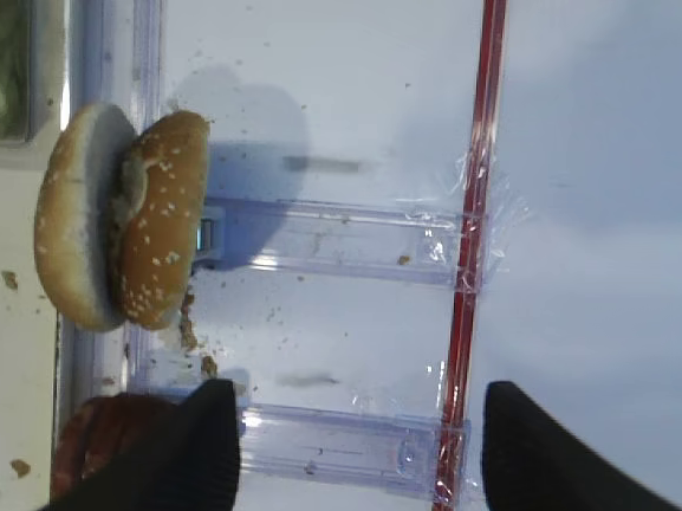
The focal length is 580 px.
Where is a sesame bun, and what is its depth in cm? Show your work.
Location: (80, 178)
Edges: (75, 323), (89, 106)
Size in pixels = sqrt((89 - 75)^2 + (323 - 106)^2) = 217 px
Real size: about 7.8 cm
Distance from the camera = focal length * real size / size in pixels = 580 * 7.8 / 217 = 20.8 cm
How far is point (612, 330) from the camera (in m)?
0.28
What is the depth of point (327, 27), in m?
0.28
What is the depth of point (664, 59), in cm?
26.5
